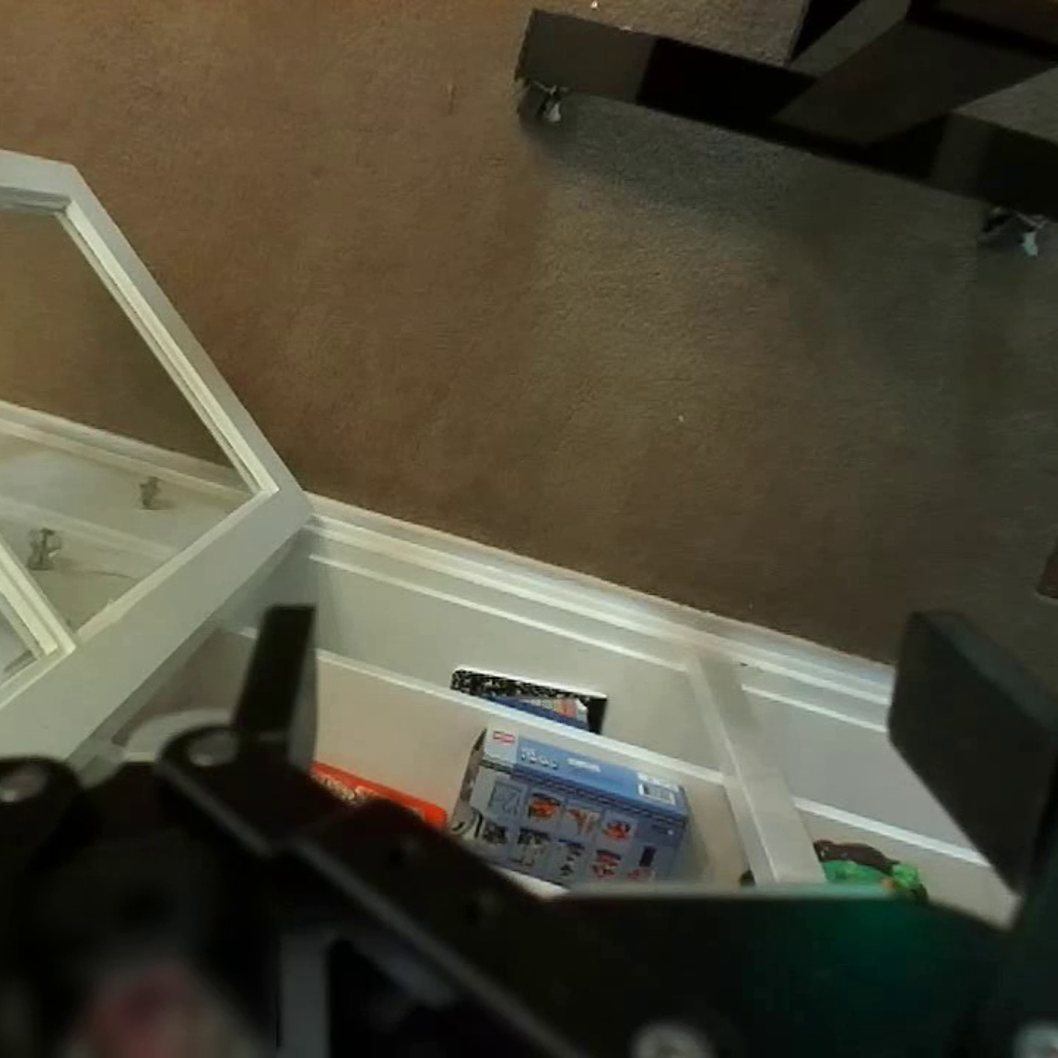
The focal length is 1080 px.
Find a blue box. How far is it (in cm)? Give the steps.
Pixel: (573, 801)
Endpoints: (463, 785), (685, 855)
Span in the image = √((685 − 463)² + (855 − 785)²) = 233 px
Physical span ≈ 20.8 cm
Depth = focal length × physical span ÷ span in the image = 1080 × 20.8 ÷ 233 = 96.4 cm
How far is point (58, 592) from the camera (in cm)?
83.1
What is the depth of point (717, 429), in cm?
133.8
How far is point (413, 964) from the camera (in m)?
0.081
